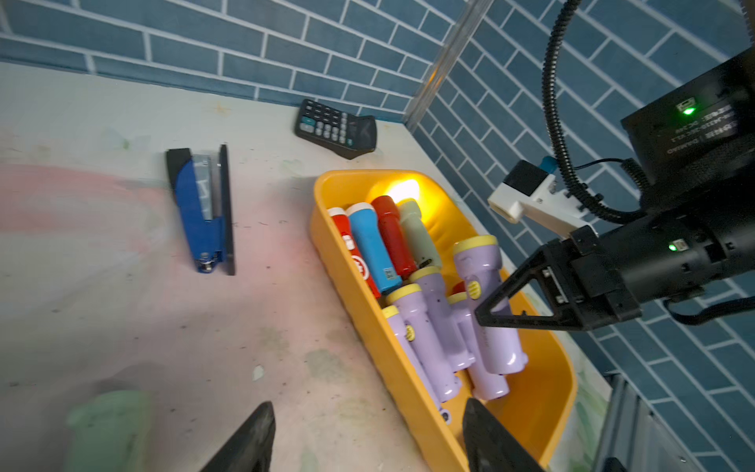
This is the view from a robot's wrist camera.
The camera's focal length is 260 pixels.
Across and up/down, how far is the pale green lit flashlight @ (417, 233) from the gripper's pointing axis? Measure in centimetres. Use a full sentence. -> In the gripper's own frame, pointing the fingers straight at the pale green lit flashlight @ (417, 233) calls for a shift of 7.1 centimetres right and 6.3 centimetres down.
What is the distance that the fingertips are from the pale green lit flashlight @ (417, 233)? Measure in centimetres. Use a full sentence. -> Measured at the fingertips, my distance to the pale green lit flashlight @ (417, 233) is 30.8 centimetres.
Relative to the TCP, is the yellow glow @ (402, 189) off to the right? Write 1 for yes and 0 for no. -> 1
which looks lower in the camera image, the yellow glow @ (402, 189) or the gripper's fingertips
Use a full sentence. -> In the camera image, the gripper's fingertips appear lower than the yellow glow @ (402, 189).
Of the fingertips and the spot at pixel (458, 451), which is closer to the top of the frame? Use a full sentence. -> The fingertips are nearer the top of the frame than the spot at pixel (458, 451).
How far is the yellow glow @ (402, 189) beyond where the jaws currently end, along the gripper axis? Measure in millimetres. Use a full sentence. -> The remaining forward travel before the fingers are even with the yellow glow @ (402, 189) is 351 millimetres.
